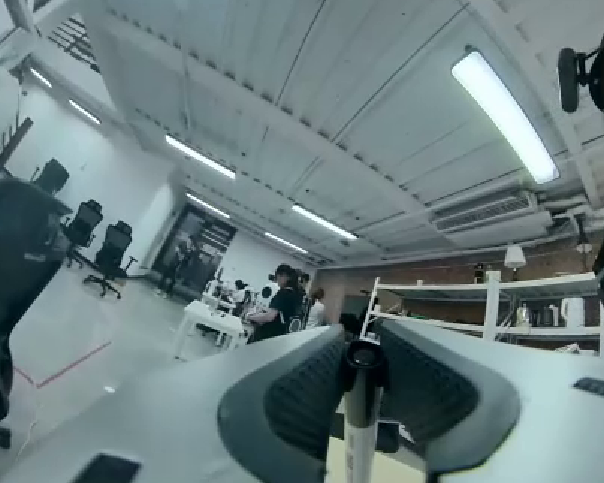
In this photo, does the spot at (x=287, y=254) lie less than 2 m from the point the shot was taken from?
no
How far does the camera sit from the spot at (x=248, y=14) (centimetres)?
129.2 cm
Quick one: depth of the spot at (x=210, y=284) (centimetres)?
401.2 cm
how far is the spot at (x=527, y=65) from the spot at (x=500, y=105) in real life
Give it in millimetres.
334 mm
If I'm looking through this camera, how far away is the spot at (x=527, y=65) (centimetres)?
63.3 cm
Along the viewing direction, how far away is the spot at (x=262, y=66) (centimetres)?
175.7 cm
